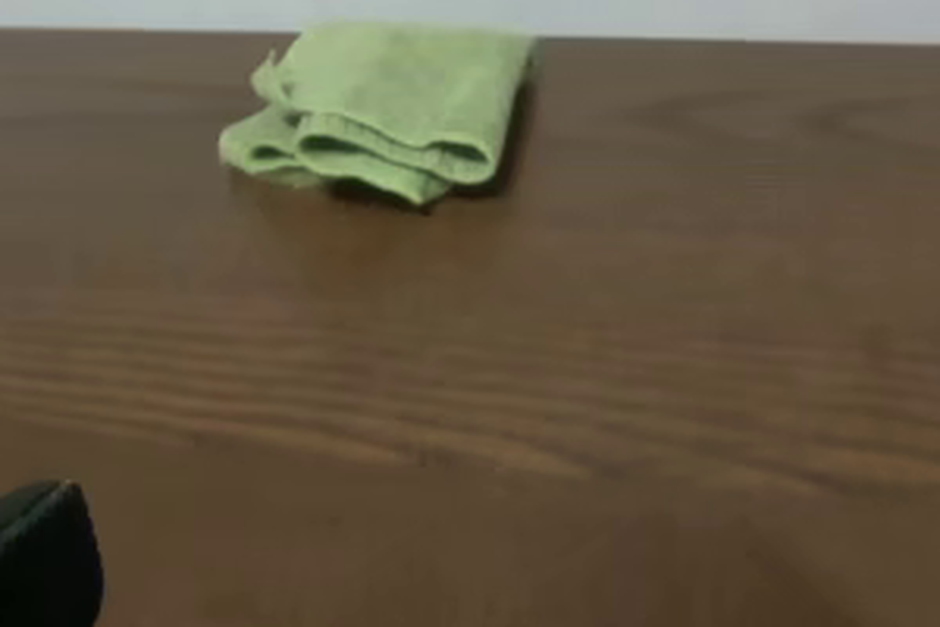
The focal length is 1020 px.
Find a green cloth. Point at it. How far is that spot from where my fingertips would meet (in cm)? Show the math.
Where the fingertips would meet: at (542, 541), depth ≈ 9.5 cm
Green cloth: at (390, 98), depth ≈ 48.0 cm
Forward = object depth - fingertip depth = 48.0 - 9.5 = 38.5 cm
Right of the fingertips ≈ -7.6 cm
Down from the fingertips ≈ -7.2 cm
Distance = √(forward² + right² + down²) = √(38.5² + (-7.6)² + (-7.2)²) = 39.9 cm
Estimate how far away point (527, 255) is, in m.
0.433
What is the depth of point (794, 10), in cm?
63.2
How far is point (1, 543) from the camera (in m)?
0.080
